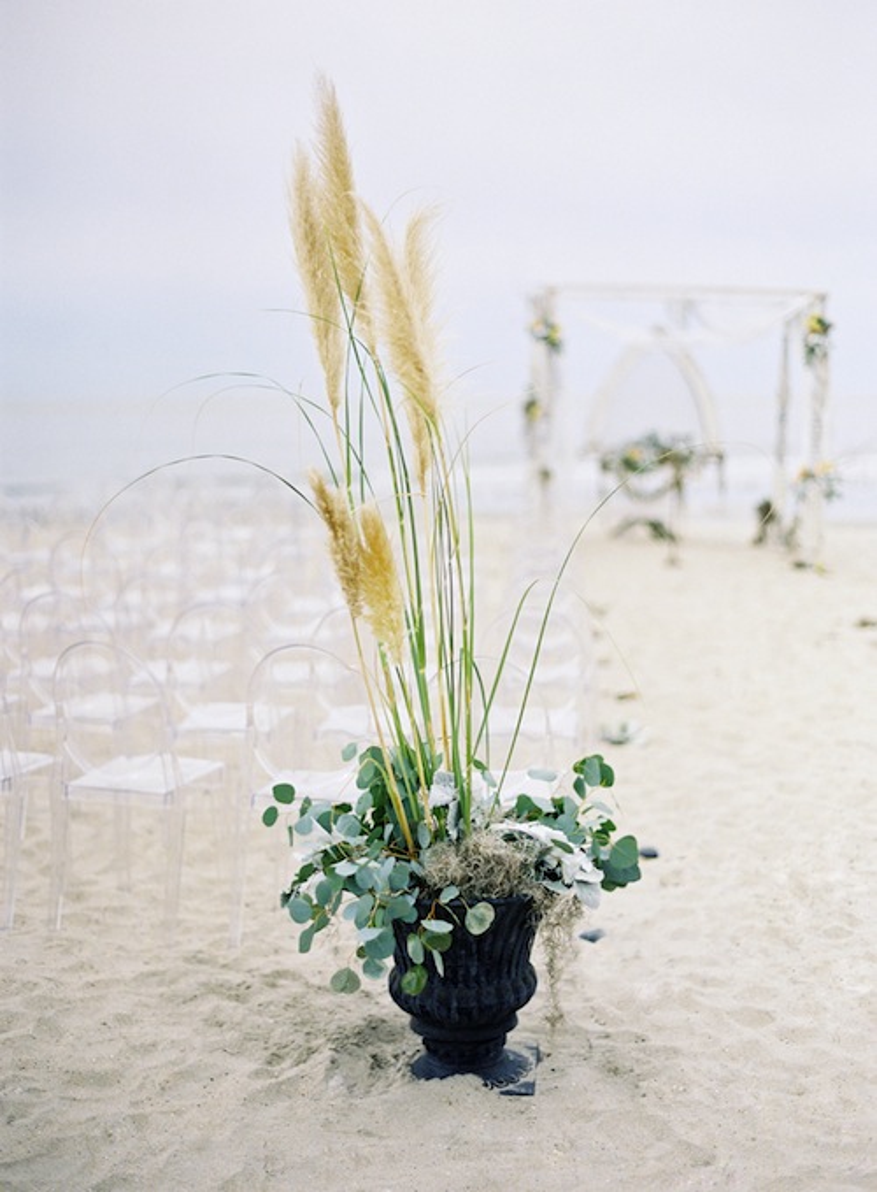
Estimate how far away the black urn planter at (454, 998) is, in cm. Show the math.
Opposite edges: (501, 901), (501, 1086)
Physical span ≈ 33.9 cm
Span in the image = 1086 − 901 = 185 px
Focal length ≈ 1180 px
Distance = focal length × physical span ÷ span in the image = 1180 × 33.9 ÷ 185 = 216.2 cm
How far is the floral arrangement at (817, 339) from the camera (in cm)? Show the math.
Opposite edges: (818, 312), (812, 366)
Physical span ≈ 42.2 cm
Span in the image = √((818 − 812)² + (366 − 312)²) = 54 px
Distance = focal length × physical span ÷ span in the image = 1180 × 42.2 ÷ 54 = 922.1 cm
